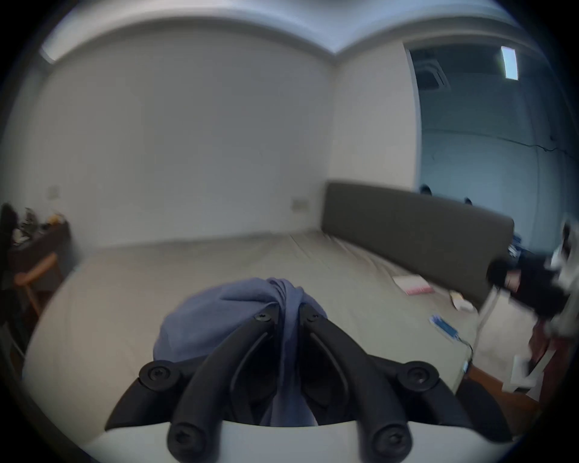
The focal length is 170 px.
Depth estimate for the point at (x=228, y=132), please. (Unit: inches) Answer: Roughly 40.4 in
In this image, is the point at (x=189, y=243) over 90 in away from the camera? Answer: Nope
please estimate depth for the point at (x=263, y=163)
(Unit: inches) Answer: Roughly 48.3 in
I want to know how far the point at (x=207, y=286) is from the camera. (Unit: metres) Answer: Roughly 0.653 m
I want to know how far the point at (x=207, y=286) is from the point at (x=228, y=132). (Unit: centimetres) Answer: Roughly 100.8 cm
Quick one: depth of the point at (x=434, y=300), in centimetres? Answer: Roughly 59.9 cm
